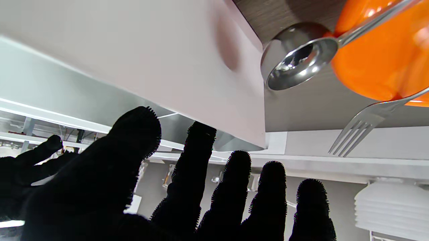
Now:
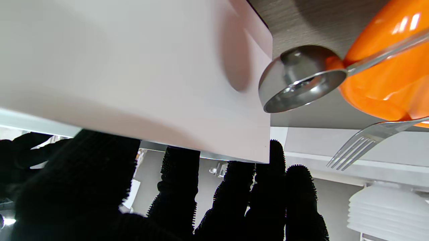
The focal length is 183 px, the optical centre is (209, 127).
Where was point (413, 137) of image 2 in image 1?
[409, 131]
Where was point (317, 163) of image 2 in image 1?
[318, 164]
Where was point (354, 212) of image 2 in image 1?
[360, 210]
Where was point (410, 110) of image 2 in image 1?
[400, 89]
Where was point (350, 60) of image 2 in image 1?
[339, 31]
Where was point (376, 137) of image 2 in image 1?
[372, 118]
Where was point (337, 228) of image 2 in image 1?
[345, 229]
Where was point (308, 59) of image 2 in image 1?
[301, 32]
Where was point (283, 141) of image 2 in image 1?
[283, 146]
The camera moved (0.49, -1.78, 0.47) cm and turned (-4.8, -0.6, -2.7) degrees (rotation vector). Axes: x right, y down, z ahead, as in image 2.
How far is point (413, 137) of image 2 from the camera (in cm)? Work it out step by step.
In image 1: (409, 131)
Lens distortion: too large to triangulate
Depth ≈ 28.7 cm
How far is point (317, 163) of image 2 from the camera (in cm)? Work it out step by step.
In image 1: (318, 164)
Lens distortion: small
Corrected for the turn = (318, 164) rotated by (4.8, 0.6, 2.7) degrees = (318, 154)
Disparity in y = 154 − 163 = -9 px, too small to triangulate
Depth ≈ 35.8 cm
